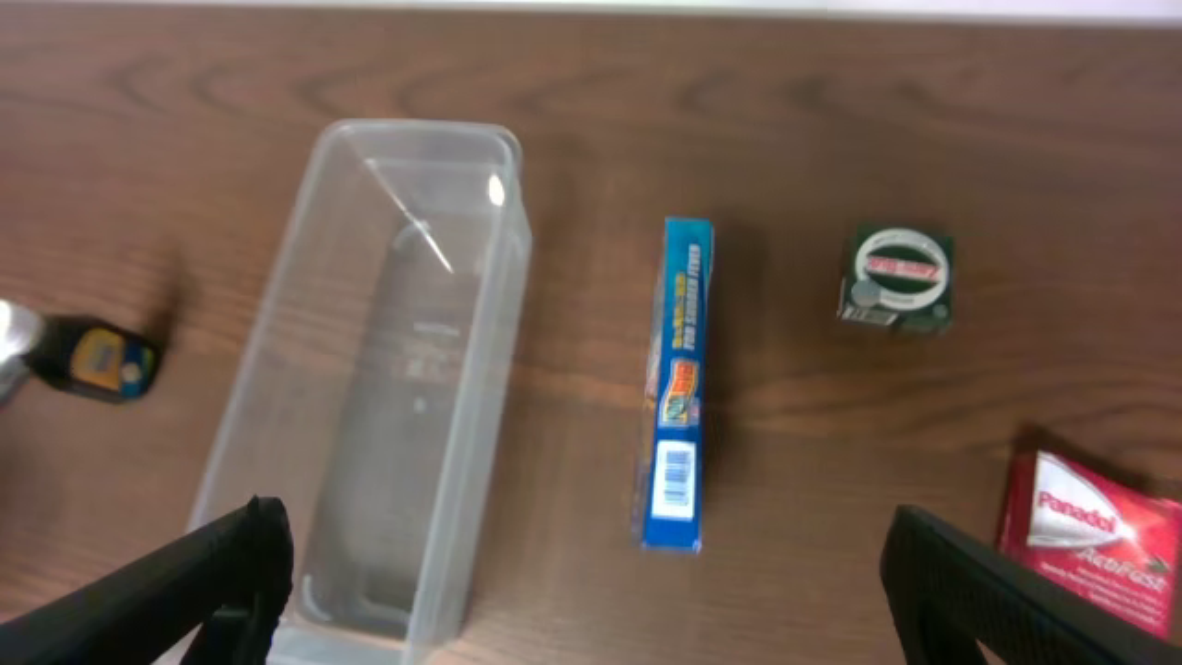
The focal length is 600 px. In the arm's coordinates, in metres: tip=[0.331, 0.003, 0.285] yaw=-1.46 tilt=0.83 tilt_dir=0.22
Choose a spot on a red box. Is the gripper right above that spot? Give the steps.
Red box: pixel (1090, 532)
Spot straight below the gripper: (645, 574)
Gap right in the image ≈ 0.235 m
Gap up in the image ≈ 0.020 m
Image right, in the arm's axes = (cos(yaw), sin(yaw)) = (cos(-1.46), sin(-1.46)) = (0.111, -0.994)
Image up, in the arm's axes = (-sin(yaw), cos(yaw)) = (0.994, 0.111)
Move = gap right × image right + gap up × image up = 0.235 × (0.111, -0.994) + 0.020 × (0.994, 0.111) = (0.046, -0.231) m
Goal = tip + move = (0.331, 0.003) + (0.046, -0.231) = (0.377, -0.228) m
Length of the move = √(0.046² + (-0.231)²) = 0.236 m
Lined up (within 0.02 m)? 0.236 ≥ 0.02, so no
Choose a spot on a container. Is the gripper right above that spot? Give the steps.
Container: pixel (366, 399)
Spot straight below the gripper: (645, 574)
Gap right in the image ≈ -0.191 m
Gap up in the image ≈ 0.112 m
Image right, in the arm's axes = (cos(yaw), sin(yaw)) = (cos(-1.46), sin(-1.46)) = (0.111, -0.994)
Image up, in the arm's axes = (-sin(yaw), cos(yaw)) = (0.994, 0.111)
Move = gap right × image right + gap up × image up = -0.191 × (0.111, -0.994) + 0.112 × (0.994, 0.111) = (0.090, 0.202) m
Goal = tip + move = (0.331, 0.003) + (0.090, 0.202) = (0.421, 0.205) m
Length of the move = √(0.090² + 0.202²) = 0.221 m
Lined up (within 0.02 m)? 0.221 ≥ 0.02, so no
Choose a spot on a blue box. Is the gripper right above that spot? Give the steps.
Blue box: pixel (671, 460)
Spot straight below the gripper: (645, 574)
Gap right in the image ≈ 0.017 m
Gap up in the image ≈ 0.048 m
Image right, in the arm's axes = (cos(yaw), sin(yaw)) = (cos(-1.46), sin(-1.46)) = (0.111, -0.994)
Image up, in the arm's axes = (-sin(yaw), cos(yaw)) = (0.994, 0.111)
Move = gap right × image right + gap up × image up = 0.017 × (0.111, -0.994) + 0.048 × (0.994, 0.111) = (0.050, -0.012) m
Goal = tip + move = (0.331, 0.003) + (0.050, -0.012) = (0.381, -0.009) m
Length of the move = √(0.050² + (-0.012)²) = 0.051 m
Lined up (within 0.02 m)? 0.051 ≥ 0.02, so no
